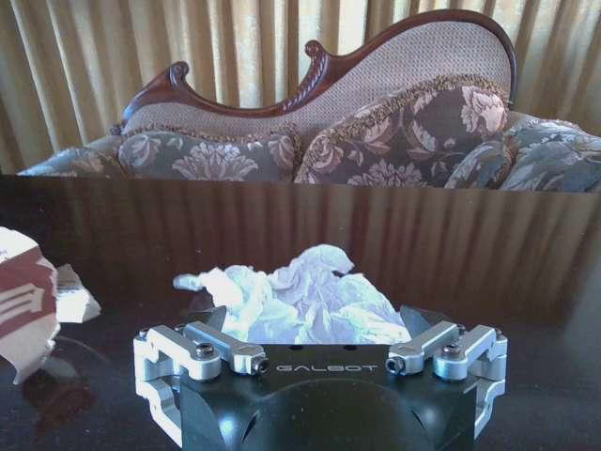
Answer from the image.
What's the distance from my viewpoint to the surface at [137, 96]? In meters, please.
The distance from the camera to the surface at [137, 96] is 1.577 m.
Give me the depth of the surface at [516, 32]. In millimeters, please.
Measured from the camera, the surface at [516, 32] is 1855 mm away.
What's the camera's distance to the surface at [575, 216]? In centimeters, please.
The distance from the camera to the surface at [575, 216] is 38.0 cm.
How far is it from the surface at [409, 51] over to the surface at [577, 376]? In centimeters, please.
The surface at [577, 376] lies at a distance from the surface at [409, 51] of about 144.7 cm.
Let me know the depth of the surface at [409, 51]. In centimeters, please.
The range from the camera to the surface at [409, 51] is 140.0 cm.
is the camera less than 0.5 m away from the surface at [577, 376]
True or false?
true
